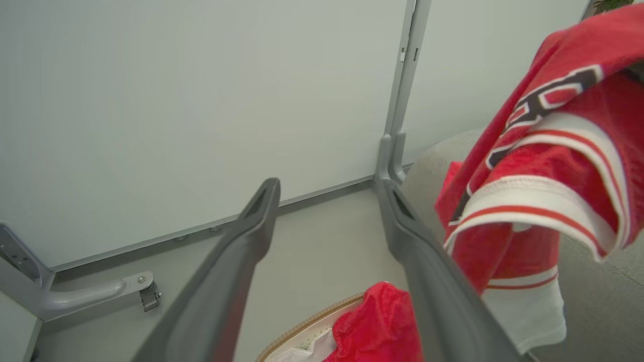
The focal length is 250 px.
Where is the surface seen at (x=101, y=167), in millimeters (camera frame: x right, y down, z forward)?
(-482, -55, 507)

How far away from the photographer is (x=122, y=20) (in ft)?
1.302

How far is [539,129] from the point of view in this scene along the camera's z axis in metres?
0.124

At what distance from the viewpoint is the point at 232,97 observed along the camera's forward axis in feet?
1.820

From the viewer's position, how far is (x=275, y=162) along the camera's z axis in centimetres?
69.8

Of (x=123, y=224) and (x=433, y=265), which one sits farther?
(x=123, y=224)

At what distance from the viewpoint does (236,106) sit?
0.568 metres

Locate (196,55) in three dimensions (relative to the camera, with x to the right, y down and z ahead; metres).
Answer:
(-0.256, -0.278, 0.479)

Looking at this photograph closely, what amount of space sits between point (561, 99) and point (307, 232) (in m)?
0.734

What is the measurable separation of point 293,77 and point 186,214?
462mm

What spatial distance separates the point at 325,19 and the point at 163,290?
792mm

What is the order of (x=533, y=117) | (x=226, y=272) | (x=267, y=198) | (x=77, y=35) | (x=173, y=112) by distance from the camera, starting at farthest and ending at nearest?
(x=173, y=112) → (x=77, y=35) → (x=533, y=117) → (x=267, y=198) → (x=226, y=272)

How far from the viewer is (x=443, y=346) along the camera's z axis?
5.6cm

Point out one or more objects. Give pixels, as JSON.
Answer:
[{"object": "jersey", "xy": [553, 151]}]

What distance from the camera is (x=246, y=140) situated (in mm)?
625

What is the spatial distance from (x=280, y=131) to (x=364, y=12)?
0.358 m

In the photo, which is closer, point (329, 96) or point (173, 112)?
point (173, 112)

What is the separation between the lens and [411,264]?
78mm
